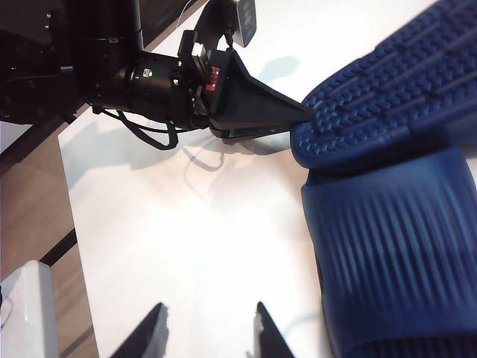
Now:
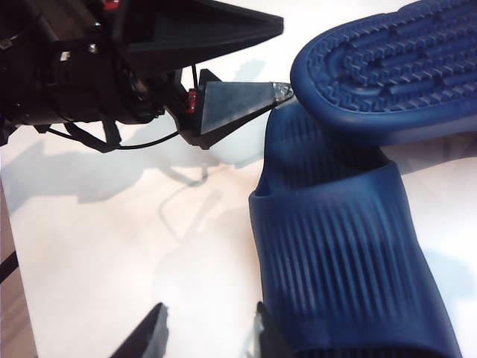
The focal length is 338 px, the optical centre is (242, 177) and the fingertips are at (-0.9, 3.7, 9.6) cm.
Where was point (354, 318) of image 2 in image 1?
[426, 306]
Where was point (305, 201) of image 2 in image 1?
[367, 187]
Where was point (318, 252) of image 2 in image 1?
[384, 240]
